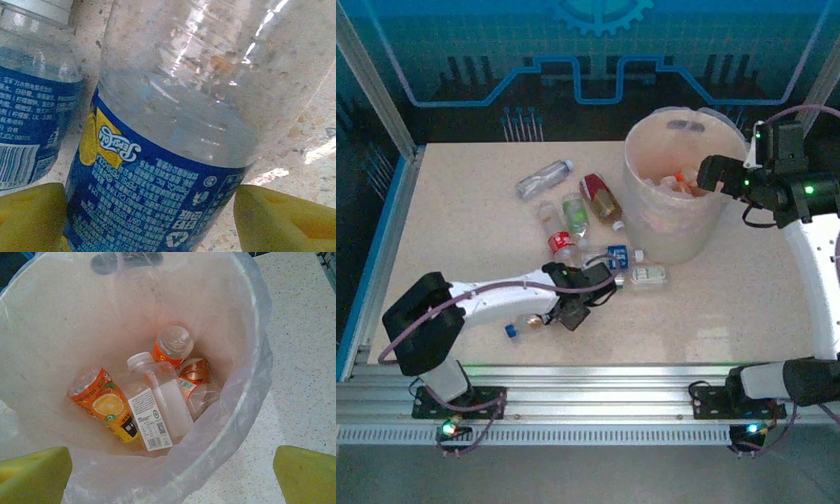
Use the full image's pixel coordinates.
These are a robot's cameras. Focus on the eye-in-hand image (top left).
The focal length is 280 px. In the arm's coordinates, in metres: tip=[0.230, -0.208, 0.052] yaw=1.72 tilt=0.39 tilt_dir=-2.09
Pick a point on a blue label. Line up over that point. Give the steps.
Blue label: at (139, 192)
Where the gripper would land: (150, 197)
Gap right in the image ≈ 0.002 m
Gap up in the image ≈ 0.011 m
Image right, in the arm's axes = (cos(yaw), sin(yaw)) = (cos(1.72), sin(1.72)) = (-0.149, 0.989)
Image up, in the arm's axes = (-sin(yaw), cos(yaw)) = (-0.989, -0.149)
Move = gap right * image right + gap up * image up = 0.002 * (-0.149, 0.989) + 0.011 * (-0.989, -0.149) = (-0.011, 0.000) m
New position = tip + move = (0.230, -0.208) + (-0.011, 0.000) = (0.219, -0.208) m
Length of the move = sqrt((-0.011)^2 + 0.000^2) = 0.011 m
Already lined up (within 0.02 m)? 0.011 < 0.02, so yes
